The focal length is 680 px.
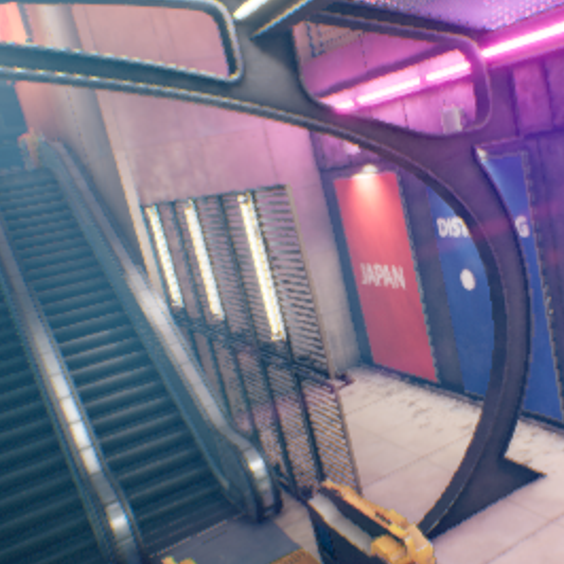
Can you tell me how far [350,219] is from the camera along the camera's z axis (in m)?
15.0

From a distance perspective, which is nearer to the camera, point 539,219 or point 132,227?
point 539,219

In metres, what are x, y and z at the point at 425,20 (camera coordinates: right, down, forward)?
(1.77, -3.15, 8.06)

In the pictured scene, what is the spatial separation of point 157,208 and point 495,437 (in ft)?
25.1

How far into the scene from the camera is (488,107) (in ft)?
27.9

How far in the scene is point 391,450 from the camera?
38.0 feet

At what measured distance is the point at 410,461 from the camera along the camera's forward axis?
10980mm

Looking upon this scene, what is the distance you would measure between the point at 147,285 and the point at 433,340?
5.80 meters

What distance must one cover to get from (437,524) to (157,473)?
542 cm

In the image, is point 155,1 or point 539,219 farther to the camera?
point 539,219

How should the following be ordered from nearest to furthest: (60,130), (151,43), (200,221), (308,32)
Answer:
(200,221), (151,43), (308,32), (60,130)

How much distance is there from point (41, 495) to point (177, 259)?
206 inches

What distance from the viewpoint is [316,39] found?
52.0 feet

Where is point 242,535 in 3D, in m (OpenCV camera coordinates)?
(-0.48, 3.74, 10.21)

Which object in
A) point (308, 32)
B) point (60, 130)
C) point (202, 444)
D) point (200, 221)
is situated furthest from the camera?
point (60, 130)

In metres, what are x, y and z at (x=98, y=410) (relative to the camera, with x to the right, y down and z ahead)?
(-3.14, 2.35, 13.18)

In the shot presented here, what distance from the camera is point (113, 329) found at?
47.9 feet

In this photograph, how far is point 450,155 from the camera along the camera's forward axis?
8407 mm

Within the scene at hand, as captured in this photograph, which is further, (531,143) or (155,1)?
(531,143)

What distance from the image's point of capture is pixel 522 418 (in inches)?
439

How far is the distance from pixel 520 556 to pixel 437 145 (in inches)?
203

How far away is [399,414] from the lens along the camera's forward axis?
42.8 ft

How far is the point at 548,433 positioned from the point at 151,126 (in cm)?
978
